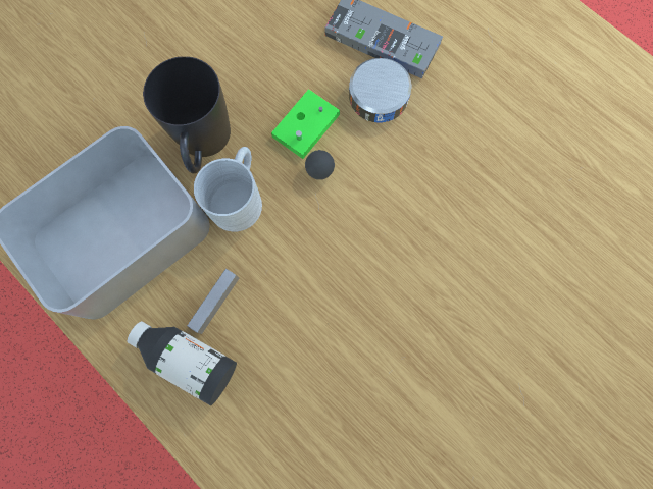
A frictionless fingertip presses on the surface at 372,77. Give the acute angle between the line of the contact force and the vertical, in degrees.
0 deg
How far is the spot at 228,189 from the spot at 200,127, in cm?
11 cm
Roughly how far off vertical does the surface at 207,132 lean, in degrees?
4 deg
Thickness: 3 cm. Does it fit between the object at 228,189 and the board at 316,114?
Yes
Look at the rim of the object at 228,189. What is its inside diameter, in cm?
7 cm
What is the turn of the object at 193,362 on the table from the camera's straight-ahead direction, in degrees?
59 deg
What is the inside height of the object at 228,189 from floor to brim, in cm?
7 cm
